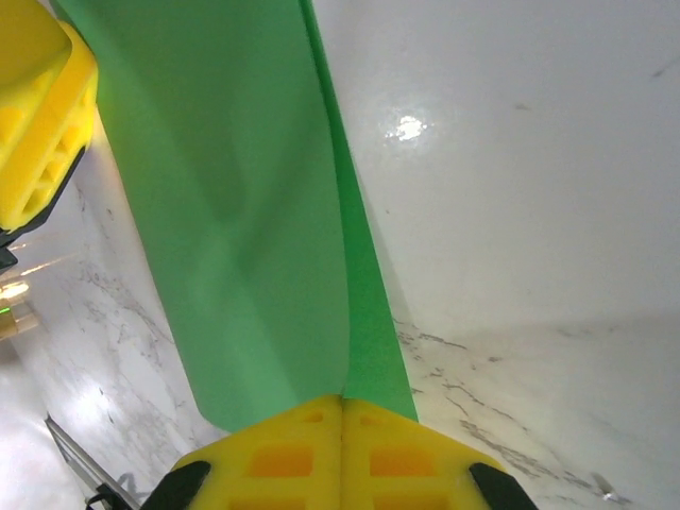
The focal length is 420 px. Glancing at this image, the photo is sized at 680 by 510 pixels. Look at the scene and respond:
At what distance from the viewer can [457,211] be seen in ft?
0.227

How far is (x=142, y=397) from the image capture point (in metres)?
0.235

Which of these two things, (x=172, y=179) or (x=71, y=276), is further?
(x=71, y=276)

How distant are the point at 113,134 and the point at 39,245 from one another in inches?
6.53

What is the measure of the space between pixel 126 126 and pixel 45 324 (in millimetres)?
292

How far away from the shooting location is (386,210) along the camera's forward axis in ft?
0.257

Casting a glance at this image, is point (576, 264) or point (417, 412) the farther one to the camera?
point (417, 412)

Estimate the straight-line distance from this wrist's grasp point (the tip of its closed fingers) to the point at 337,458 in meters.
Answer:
0.029

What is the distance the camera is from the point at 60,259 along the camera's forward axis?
0.238 m

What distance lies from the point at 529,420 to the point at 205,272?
98mm

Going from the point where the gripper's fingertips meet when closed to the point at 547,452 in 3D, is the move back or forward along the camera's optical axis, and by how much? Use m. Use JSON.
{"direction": "back", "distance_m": 0.017}

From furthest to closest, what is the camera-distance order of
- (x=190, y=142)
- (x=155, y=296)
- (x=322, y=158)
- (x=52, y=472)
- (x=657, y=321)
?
1. (x=52, y=472)
2. (x=155, y=296)
3. (x=190, y=142)
4. (x=322, y=158)
5. (x=657, y=321)

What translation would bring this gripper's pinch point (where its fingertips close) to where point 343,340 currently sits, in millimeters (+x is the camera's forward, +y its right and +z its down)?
(6, 0, -17)

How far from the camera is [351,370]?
0.102 metres

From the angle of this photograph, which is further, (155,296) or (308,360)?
(155,296)

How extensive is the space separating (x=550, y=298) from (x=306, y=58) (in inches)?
2.30

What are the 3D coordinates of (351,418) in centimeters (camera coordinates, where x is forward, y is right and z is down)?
(7.9, 0.2, 3.0)

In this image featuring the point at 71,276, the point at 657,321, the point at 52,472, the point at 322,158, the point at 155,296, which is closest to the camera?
the point at 657,321

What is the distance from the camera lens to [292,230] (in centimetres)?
9.6

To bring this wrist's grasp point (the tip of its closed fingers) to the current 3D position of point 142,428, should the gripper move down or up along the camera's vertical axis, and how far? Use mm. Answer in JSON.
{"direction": "down", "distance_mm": 72}

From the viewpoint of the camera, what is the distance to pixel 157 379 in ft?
0.675

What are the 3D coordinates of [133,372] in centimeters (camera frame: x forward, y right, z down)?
(22.8, -11.3, 6.3)

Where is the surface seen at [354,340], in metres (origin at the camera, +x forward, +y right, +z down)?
(0.097, 0.003, 0.019)

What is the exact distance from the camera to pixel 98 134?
0.144 metres

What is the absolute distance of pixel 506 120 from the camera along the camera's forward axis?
5.9cm

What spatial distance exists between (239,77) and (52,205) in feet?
0.347
